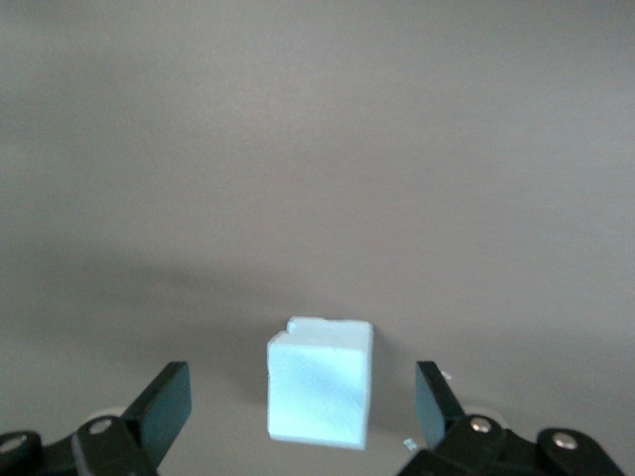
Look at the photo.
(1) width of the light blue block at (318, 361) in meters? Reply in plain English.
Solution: In reality, the light blue block at (318, 361) is 0.061 m wide.
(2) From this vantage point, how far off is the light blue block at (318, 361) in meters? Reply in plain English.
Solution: In this image, the depth of the light blue block at (318, 361) is roughly 0.228 m.
